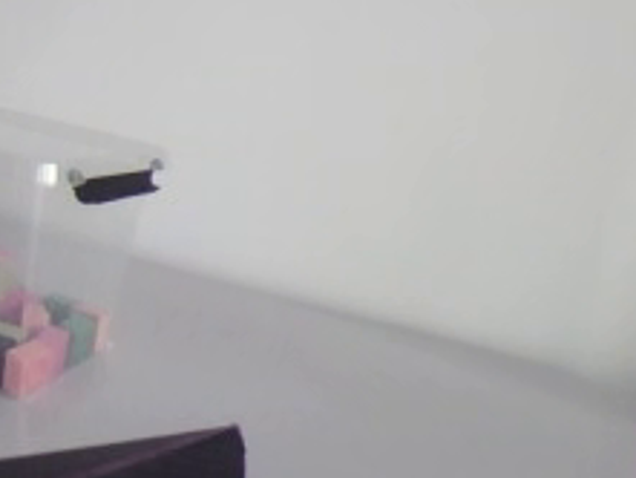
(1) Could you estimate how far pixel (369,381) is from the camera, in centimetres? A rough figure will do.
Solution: 62 cm
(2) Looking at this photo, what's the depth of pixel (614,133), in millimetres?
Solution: 734 mm
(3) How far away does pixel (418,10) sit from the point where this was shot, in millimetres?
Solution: 745 mm
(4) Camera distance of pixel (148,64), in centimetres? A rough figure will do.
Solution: 81 cm
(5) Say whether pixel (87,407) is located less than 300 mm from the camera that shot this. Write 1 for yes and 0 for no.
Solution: 0
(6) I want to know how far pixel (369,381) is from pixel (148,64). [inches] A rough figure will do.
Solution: 19 in
